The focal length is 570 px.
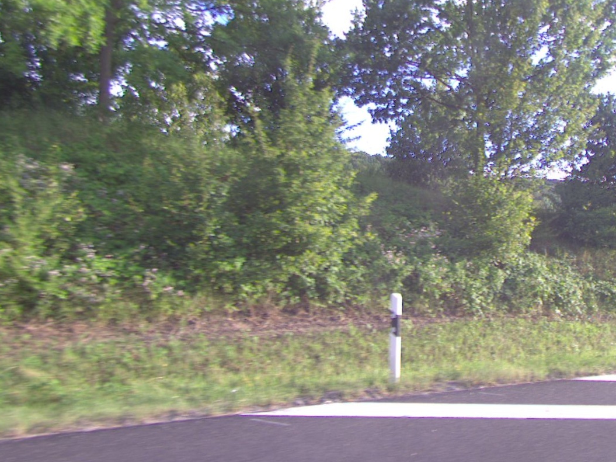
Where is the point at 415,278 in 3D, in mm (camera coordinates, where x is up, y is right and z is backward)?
(-868, 2031, -10650)

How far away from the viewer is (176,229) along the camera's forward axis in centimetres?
1004

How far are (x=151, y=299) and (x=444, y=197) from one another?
8.07 metres

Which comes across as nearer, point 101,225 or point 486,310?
point 101,225

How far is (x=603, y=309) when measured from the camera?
39.5 feet

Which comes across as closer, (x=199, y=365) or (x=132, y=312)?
(x=199, y=365)

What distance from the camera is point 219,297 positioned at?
9.32 meters

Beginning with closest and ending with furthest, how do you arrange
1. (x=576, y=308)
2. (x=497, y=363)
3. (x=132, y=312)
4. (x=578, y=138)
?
(x=497, y=363) → (x=132, y=312) → (x=576, y=308) → (x=578, y=138)

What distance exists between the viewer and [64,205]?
917 centimetres

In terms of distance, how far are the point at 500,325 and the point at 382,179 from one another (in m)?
5.40

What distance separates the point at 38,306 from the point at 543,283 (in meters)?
8.99

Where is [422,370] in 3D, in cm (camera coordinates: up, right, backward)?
(-167, 143, -698)

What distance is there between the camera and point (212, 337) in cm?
839

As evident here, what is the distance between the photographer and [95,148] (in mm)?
11968

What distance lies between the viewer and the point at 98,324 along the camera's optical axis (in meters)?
8.38

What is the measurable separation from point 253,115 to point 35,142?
4.71 metres

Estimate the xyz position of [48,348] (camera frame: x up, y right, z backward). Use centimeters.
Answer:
(-141, -315, -765)

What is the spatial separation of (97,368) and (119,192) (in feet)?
12.9

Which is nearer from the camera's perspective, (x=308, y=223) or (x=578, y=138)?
(x=308, y=223)

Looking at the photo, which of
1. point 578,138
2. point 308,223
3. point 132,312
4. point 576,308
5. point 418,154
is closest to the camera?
point 132,312

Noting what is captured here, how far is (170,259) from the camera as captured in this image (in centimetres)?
962

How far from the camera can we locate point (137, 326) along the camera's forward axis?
8.44 m

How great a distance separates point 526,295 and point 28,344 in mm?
8767
